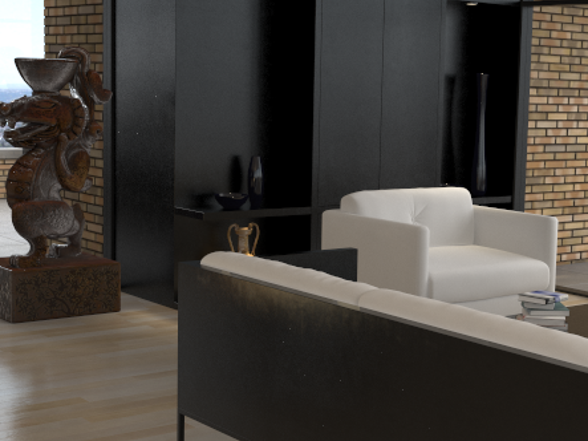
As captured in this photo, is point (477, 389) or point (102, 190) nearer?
point (477, 389)

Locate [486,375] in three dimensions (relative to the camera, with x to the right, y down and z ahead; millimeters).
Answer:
(515, 416, 3106)

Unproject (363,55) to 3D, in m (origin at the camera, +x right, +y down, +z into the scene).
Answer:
(0.45, -1.06, 7.56)

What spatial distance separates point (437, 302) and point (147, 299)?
4430mm

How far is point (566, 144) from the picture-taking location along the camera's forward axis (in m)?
8.10

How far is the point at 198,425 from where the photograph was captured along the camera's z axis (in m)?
4.94

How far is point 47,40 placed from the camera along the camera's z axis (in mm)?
7651

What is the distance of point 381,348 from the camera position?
347 cm

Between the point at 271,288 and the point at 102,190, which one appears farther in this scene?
the point at 102,190

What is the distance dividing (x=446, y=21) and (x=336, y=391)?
5.21 metres

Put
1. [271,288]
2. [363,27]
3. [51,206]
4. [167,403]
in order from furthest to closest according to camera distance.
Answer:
[363,27], [51,206], [167,403], [271,288]

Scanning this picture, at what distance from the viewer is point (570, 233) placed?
8.11 m

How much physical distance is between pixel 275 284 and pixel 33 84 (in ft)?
11.7

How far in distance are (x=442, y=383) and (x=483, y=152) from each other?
5.35 metres

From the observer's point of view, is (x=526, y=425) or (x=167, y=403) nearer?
(x=526, y=425)

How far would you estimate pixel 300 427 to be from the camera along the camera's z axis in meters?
3.84

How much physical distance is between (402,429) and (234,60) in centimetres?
439

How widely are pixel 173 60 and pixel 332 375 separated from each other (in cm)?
391

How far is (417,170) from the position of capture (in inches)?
312

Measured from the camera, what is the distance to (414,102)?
25.7ft

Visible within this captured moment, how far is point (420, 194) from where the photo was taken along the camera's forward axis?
644cm

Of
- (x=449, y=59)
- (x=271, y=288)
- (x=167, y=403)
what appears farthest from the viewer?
(x=449, y=59)

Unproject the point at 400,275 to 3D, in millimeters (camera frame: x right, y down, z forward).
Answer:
(527, 274, 5790)
